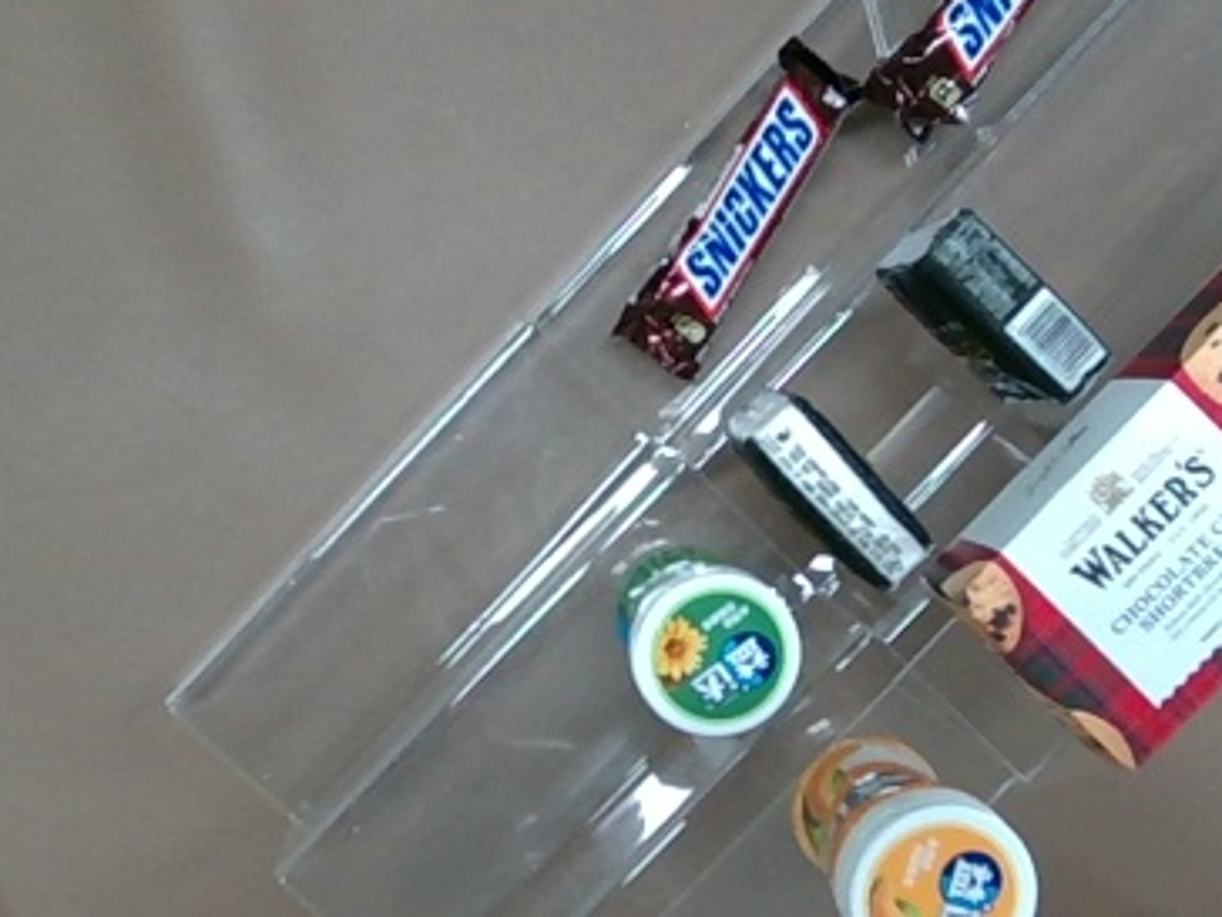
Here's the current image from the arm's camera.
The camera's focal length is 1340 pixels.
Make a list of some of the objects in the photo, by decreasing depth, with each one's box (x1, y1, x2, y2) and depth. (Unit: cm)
1. chocolate candy bar: [614, 40, 859, 380], 51.7 cm
2. chocolate candy bar: [728, 390, 933, 588], 43.9 cm
3. chocolate candy bar: [876, 208, 1108, 403], 43.8 cm

